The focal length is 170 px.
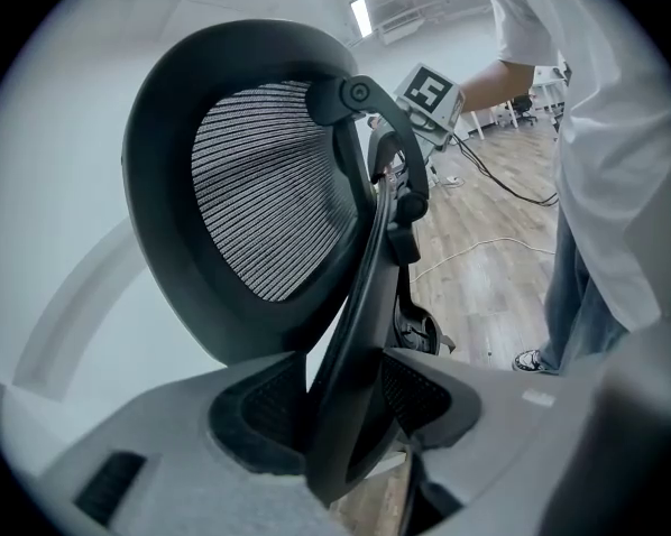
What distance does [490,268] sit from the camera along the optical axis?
976mm

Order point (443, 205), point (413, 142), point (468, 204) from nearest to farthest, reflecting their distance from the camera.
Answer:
point (413, 142) < point (468, 204) < point (443, 205)

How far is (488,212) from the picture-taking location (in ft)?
4.209

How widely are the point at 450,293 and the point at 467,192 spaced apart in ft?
4.886

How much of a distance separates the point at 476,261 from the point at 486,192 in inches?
43.24

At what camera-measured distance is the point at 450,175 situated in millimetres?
2162

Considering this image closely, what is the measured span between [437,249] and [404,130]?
1.500m

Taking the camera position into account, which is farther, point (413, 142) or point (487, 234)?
point (487, 234)

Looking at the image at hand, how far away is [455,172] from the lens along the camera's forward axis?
214.1 centimetres

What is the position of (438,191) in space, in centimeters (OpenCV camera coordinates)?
(146.8, -110.9, 209.5)

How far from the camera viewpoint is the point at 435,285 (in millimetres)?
1201

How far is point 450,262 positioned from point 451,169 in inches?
83.61

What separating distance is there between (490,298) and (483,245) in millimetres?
525

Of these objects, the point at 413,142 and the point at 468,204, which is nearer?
the point at 413,142

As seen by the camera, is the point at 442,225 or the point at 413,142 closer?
the point at 413,142

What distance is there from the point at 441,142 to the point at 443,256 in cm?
140.0

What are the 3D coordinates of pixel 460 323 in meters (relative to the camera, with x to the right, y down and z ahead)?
(0.791, 0.349, 0.897)

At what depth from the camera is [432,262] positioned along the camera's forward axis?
4.496ft

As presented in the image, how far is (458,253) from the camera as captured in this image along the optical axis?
125.0 cm

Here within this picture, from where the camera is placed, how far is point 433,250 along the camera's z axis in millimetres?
1454

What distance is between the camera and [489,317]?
2.600ft

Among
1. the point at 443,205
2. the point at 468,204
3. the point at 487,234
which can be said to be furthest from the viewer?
the point at 443,205

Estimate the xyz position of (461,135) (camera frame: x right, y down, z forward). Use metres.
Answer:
(2.829, -3.014, 2.697)
